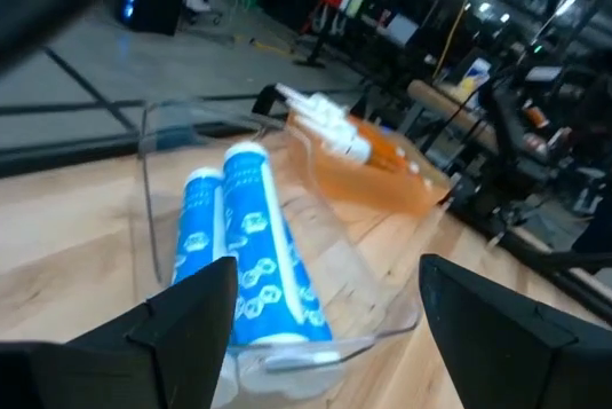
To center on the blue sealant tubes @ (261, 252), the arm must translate left.
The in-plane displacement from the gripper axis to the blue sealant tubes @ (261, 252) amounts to 37 millimeters left and 67 millimeters down.
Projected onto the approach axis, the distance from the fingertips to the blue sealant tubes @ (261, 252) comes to 148 millimeters.
